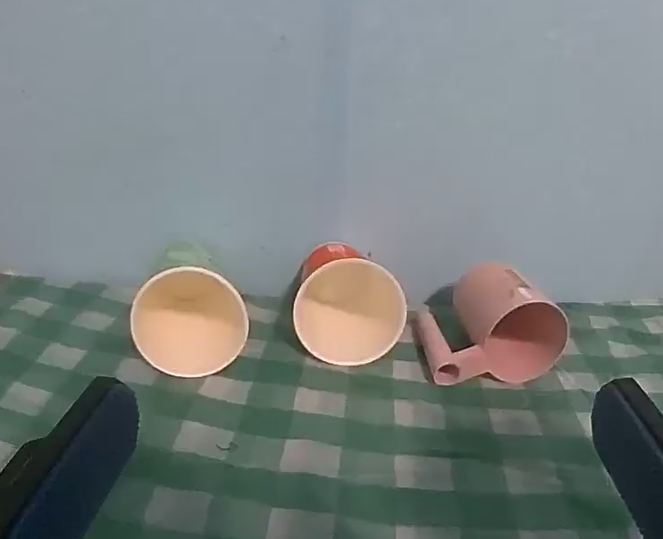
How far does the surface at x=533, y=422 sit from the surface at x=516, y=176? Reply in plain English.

The Euclidean distance from the surface at x=516, y=176 to the surface at x=533, y=422 measures 23.7cm.

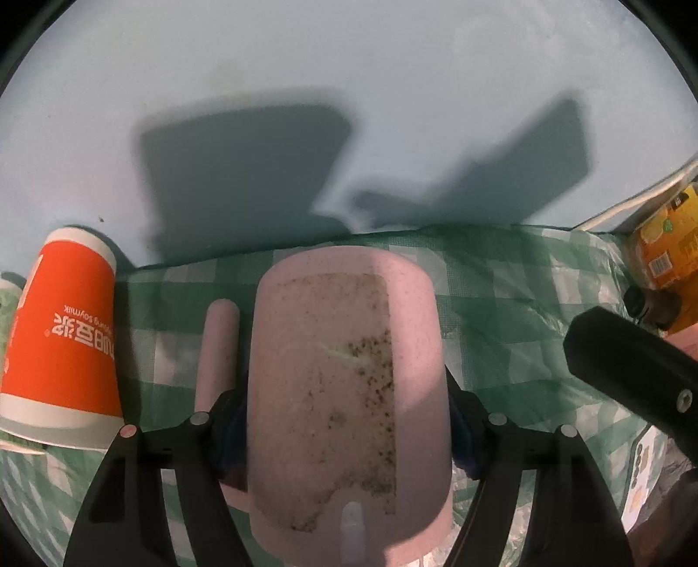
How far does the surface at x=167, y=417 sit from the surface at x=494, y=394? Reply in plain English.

The Euclidean distance from the surface at x=494, y=394 to the surface at x=167, y=417 measures 18.3cm.

